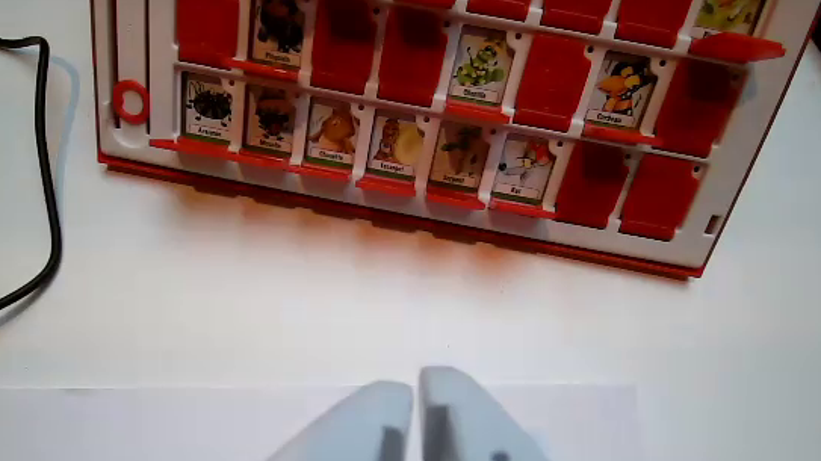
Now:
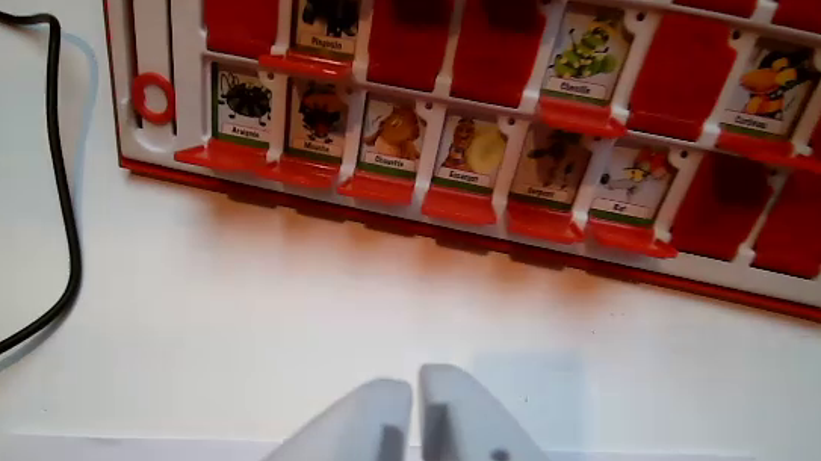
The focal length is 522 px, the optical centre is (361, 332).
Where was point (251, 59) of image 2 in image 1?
[215, 68]
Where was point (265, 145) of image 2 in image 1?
[226, 143]
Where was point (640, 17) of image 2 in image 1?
[518, 36]
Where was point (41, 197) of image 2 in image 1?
[26, 188]
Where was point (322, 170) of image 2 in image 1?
[275, 161]
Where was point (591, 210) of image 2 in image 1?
[494, 192]
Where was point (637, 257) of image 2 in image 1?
[531, 229]
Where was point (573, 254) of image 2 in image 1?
[481, 229]
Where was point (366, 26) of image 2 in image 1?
[309, 42]
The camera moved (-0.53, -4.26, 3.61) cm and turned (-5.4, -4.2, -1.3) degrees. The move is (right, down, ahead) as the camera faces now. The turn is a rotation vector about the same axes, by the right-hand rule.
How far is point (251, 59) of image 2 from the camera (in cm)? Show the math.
Same point in image 1: (215, 68)
Lens distortion: small
Corrected for the turn = (215, 68) rotated by (5.4, 4.2, 1.3) degrees = (256, 5)
Parallax in y = 5 − 59 = -54 px
Pixels from centre = 5 − 332 = -327 px
Depth = (focal length × move down − pixels from centre × move ahead) / parallax = (522 × (-4.26) − (-327) × 3.61) / (-54) = (-2223.72 − (-1180.47)) / (-54) = -1043.25 / (-54) = 19.3 cm
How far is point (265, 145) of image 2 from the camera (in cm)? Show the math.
Same point in image 1: (226, 143)
Lens distortion: small
Corrected for the turn = (226, 143) rotated by (5.4, 4.2, 1.3) degrees = (267, 86)
Parallax in y = 86 − 145 = -59 px
Pixels from centre = 86 − 332 = -246 px
Depth = (focal length × move down − pixels from centre × move ahead) / parallax = (522 × (-4.26) − (-246) × 3.61) / (-59) = (-2223.72 − (-888.06)) / (-59) = -1335.66 / (-59) = 22.6 cm
